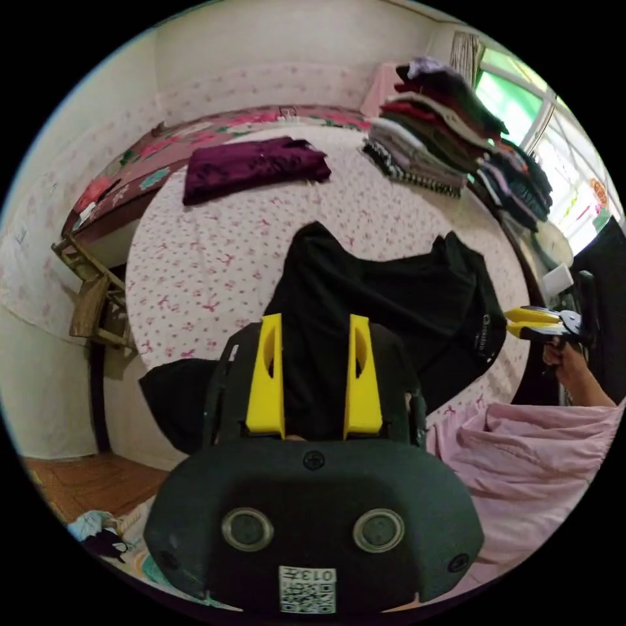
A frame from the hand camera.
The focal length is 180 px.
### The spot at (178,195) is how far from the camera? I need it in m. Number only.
0.415

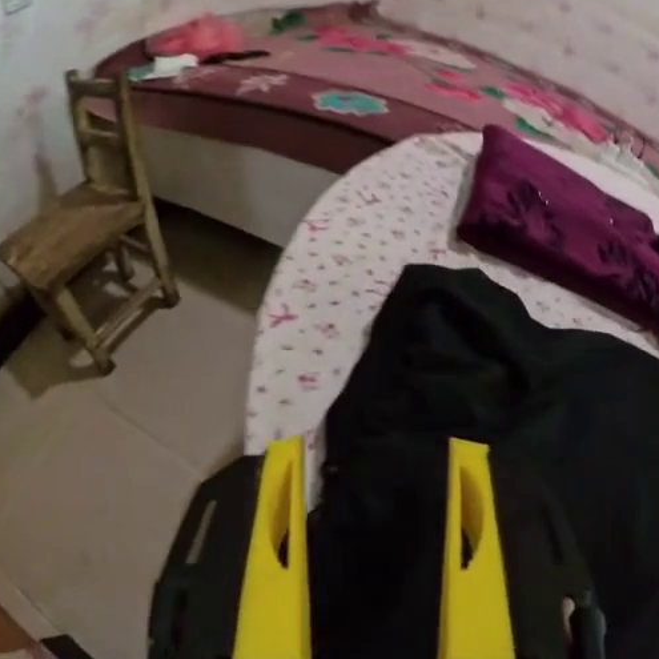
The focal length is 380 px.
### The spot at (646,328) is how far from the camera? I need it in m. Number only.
0.442

